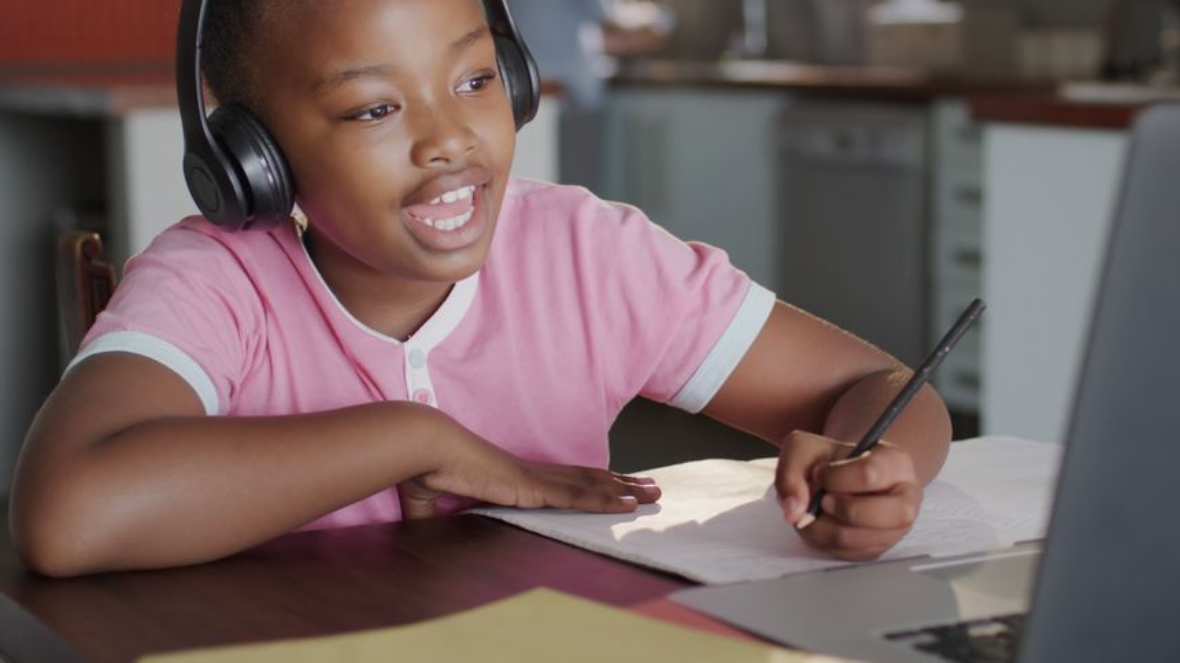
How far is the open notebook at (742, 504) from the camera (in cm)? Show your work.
Opposite edges: (470, 512), (1057, 463)
Actual size: about 32.9 cm
Size in the image = sqrt((1057 - 470)^2 + (512 - 463)^2) = 589 px
Focal length: about 1820 px
Depth = focal length * actual size / size in the image = 1820 * 32.9 / 589 = 101.7 cm
